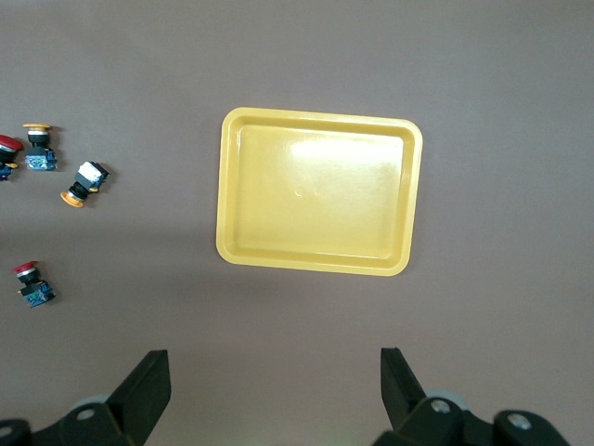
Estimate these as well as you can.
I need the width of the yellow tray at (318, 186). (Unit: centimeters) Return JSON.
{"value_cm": 32.9}

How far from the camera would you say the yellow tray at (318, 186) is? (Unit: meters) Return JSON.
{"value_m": 0.628}

